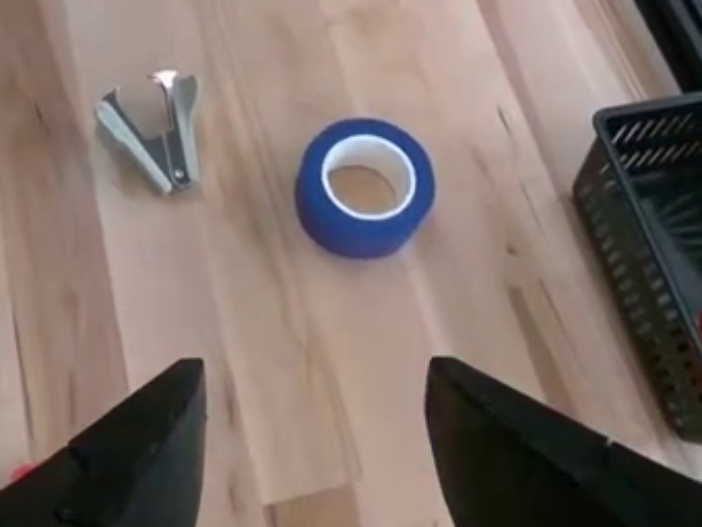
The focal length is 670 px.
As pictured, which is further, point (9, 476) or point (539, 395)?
point (539, 395)

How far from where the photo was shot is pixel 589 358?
325mm

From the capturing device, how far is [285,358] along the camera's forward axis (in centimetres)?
29.5

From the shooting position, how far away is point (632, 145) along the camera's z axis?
0.335 m

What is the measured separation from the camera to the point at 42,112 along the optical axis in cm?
31.1

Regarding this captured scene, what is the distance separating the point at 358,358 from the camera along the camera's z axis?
0.990 feet

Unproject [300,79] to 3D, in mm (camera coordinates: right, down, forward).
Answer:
(-27, -96, 348)

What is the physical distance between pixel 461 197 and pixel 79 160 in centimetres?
18.8

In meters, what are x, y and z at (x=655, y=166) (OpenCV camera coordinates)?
(0.153, -0.049, 0.360)

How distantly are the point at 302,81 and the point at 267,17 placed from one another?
0.044 m

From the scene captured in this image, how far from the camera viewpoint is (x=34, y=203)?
0.294 meters

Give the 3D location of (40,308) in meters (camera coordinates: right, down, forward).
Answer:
(-0.137, 0.020, 0.278)

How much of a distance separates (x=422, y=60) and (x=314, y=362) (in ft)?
0.581

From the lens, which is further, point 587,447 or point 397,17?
point 397,17

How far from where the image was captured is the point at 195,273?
0.299m

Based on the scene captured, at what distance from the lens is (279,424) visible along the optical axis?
11.20 inches

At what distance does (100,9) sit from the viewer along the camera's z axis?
338 mm

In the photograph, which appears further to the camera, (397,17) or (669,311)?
(397,17)

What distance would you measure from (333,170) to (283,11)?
0.339 ft

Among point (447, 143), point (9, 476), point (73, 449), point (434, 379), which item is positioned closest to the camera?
point (73, 449)

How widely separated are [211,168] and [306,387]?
0.115 m

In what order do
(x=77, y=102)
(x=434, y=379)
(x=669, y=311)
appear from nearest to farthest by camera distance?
(x=434, y=379) → (x=669, y=311) → (x=77, y=102)

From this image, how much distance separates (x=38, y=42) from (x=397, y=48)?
18.9 centimetres
